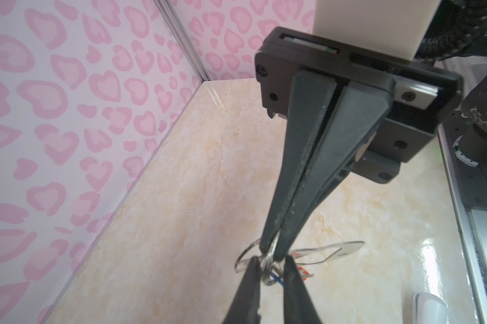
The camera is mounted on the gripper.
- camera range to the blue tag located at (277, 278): 9 centimetres
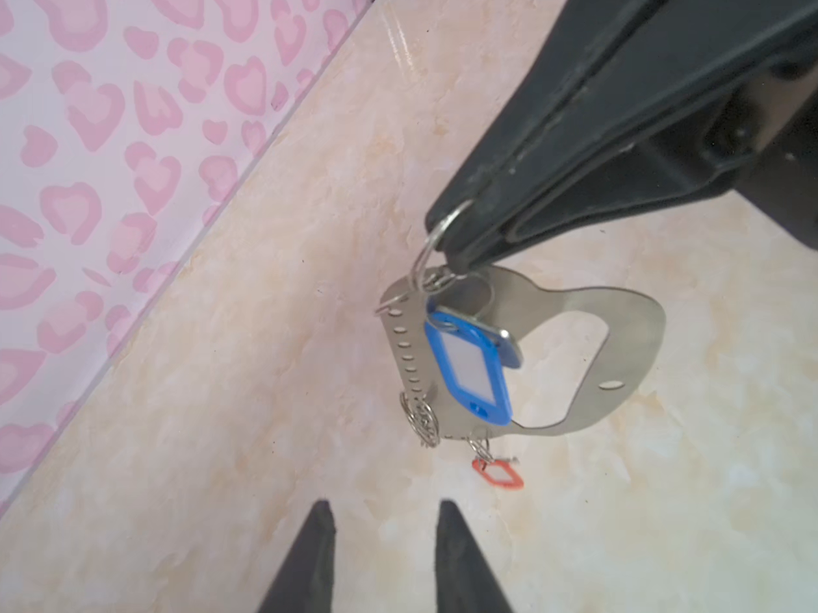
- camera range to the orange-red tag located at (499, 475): 31 centimetres
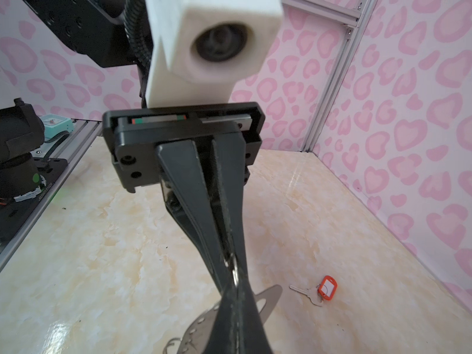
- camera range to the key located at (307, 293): 31 centimetres
